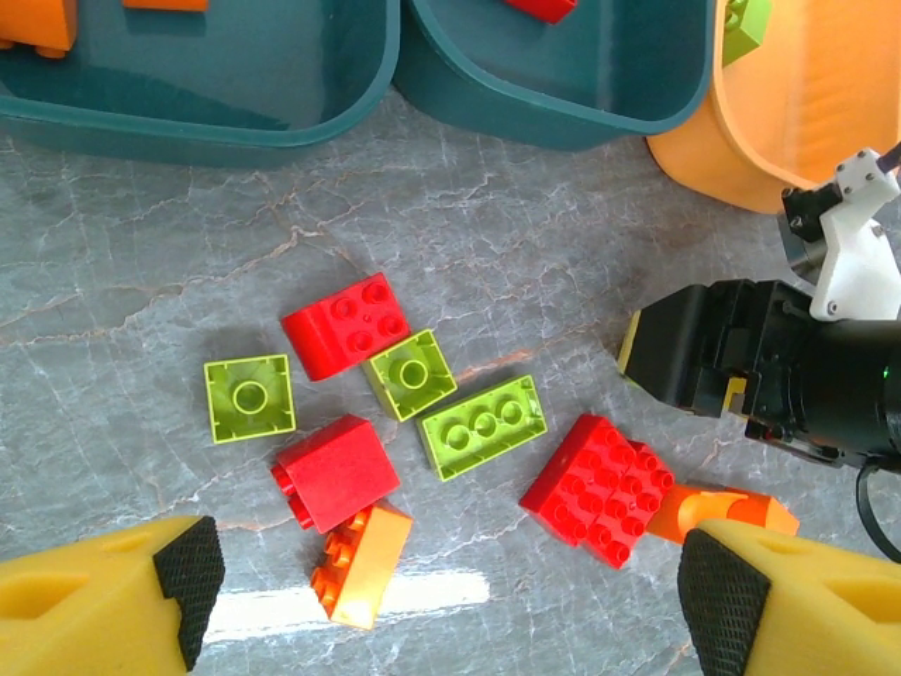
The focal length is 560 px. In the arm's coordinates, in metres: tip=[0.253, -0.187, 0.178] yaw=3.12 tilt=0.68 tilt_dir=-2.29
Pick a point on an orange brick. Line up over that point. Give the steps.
Orange brick: at (363, 548)
Where the gripper would land: (281, 437)
Gap right in the image ~ 0.028 m
Gap up in the image ~ -0.044 m
Image right, in the arm's axes = (cos(yaw), sin(yaw)) = (cos(3.12), sin(3.12)) = (-1.000, 0.022)
Image up, in the arm's axes = (-sin(yaw), cos(yaw)) = (-0.022, -1.000)
Move = gap right * image right + gap up * image up = 0.028 * (-1.000, 0.022) + (-0.044) * (-0.022, -1.000) = (-0.027, 0.045) m
Goal = tip + move = (0.253, -0.187) + (-0.027, 0.045) = (0.226, -0.142) m
Distance to move = sqrt((-0.027)**2 + 0.045**2) = 0.052 m
Lined up already (within 0.02 m)? 0.052 >= 0.02, so no
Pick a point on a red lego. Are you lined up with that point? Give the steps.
Red lego: at (358, 323)
Where the gripper would land: (281, 437)
Gap right in the image ~ 0.030 m
Gap up in the image ~ 0.050 m
Image right, in the arm's axes = (cos(yaw), sin(yaw)) = (cos(3.12), sin(3.12)) = (-1.000, 0.022)
Image up, in the arm's axes = (-sin(yaw), cos(yaw)) = (-0.022, -1.000)
Move = gap right * image right + gap up * image up = 0.030 * (-1.000, 0.022) + 0.050 * (-0.022, -1.000) = (-0.031, -0.049) m
Goal = tip + move = (0.253, -0.187) + (-0.031, -0.049) = (0.222, -0.236) m
Distance to move = sqrt((-0.031)**2 + (-0.049)**2) = 0.058 m
Lined up (within 0.02 m)? 0.058 >= 0.02, so no
